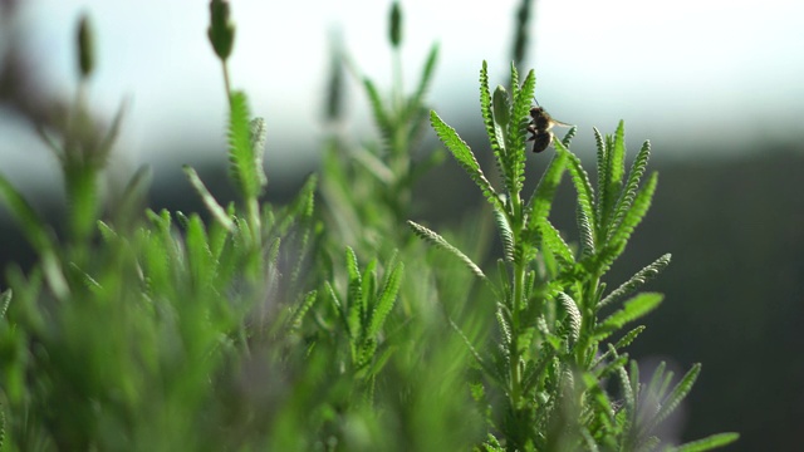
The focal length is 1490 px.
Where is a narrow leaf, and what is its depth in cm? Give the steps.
Position in the image: (464, 158)
Edge pixels: (430, 112), (501, 209)
Span in pixels = sqrt((501 - 430)**2 + (209 - 112)**2) = 120 px
Physical span ~ 2.7 cm
Distance from the camera = focal length * physical span / span in pixels = 1490 * 2.7 / 120 = 33.5 cm
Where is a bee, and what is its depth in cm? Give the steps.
Position in the image: (542, 128)
Edge pixels: (538, 103), (540, 151)
Span in pixels = sqrt((540 - 538)**2 + (151 - 103)**2) = 48 px
Physical span ~ 1.3 cm
Distance from the camera = focal length * physical span / span in pixels = 1490 * 1.3 / 48 = 40.4 cm
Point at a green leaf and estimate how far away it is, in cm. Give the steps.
Position in the image: (518, 134)
Edge pixels: (511, 195), (530, 70)
Span in pixels = sqrt((530 - 511)**2 + (195 - 70)**2) = 126 px
Physical span ~ 2.8 cm
Distance from the camera = focal length * physical span / span in pixels = 1490 * 2.8 / 126 = 33.1 cm
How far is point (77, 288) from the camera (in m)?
0.32
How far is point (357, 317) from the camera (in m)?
0.35
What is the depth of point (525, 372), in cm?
33.5
